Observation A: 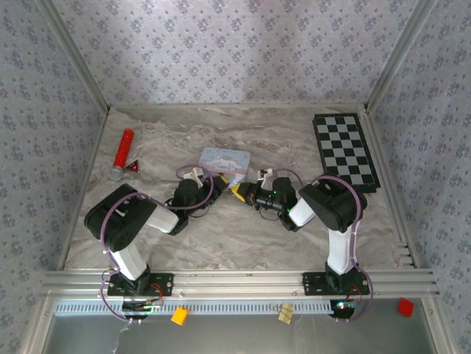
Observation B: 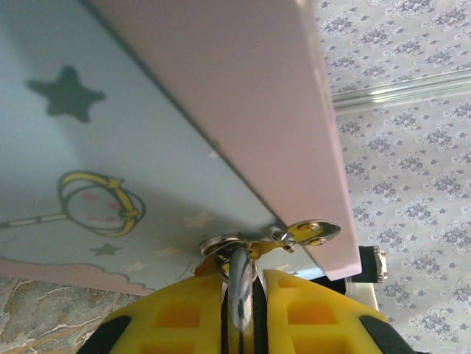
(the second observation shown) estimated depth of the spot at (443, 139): 27 in.
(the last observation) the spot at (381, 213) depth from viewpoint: 27 in.
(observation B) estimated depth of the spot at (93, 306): 5 in.
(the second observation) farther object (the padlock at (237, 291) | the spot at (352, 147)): The spot at (352, 147).
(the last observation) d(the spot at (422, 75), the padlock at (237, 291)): 32 in.
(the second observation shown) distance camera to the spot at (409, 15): 21 in.
